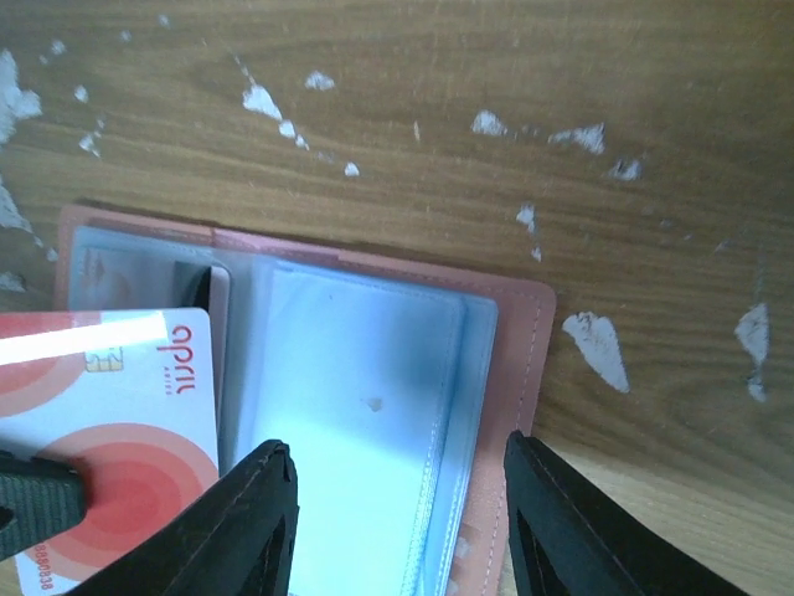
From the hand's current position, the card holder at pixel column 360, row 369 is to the left.
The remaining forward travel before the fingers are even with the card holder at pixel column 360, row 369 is 4.0 cm.
